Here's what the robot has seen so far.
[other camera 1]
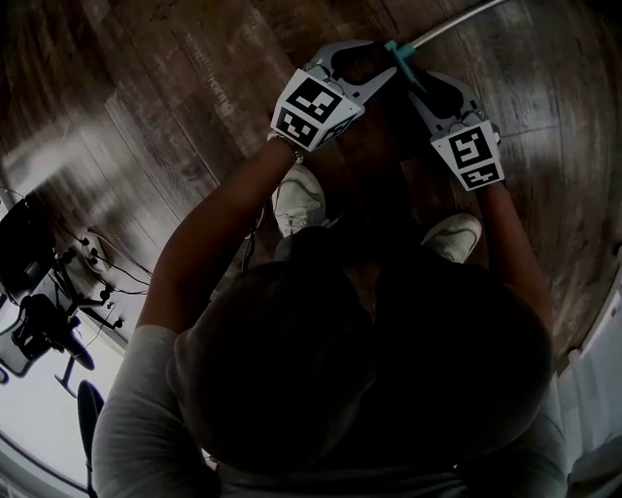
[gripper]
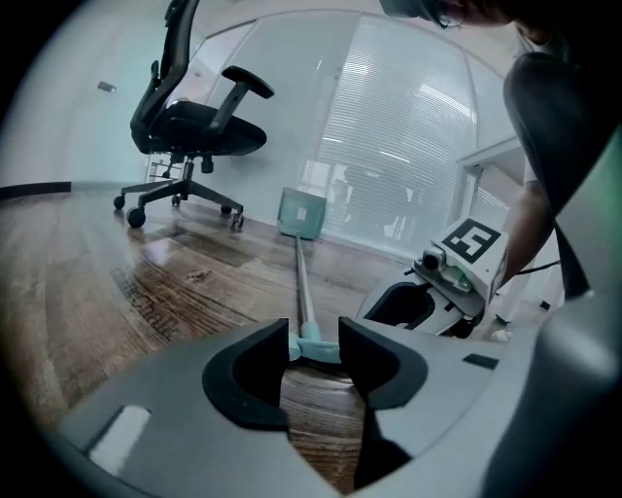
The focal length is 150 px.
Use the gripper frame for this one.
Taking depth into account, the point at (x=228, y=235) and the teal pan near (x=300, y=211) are 40.3cm apart.
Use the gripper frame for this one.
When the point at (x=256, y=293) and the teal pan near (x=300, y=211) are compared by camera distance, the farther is the teal pan near (x=300, y=211).
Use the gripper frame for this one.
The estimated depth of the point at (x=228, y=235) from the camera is 45.5cm.
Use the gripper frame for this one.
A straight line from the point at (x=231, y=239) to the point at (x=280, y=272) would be 24.2cm long.
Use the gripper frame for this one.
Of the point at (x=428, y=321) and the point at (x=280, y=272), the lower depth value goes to the point at (x=428, y=321).
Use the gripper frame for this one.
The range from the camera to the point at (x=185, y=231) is 38.0cm.
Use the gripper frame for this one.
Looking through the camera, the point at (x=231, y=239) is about 42.8cm away.
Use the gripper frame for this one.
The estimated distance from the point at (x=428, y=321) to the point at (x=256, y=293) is 22.6cm.
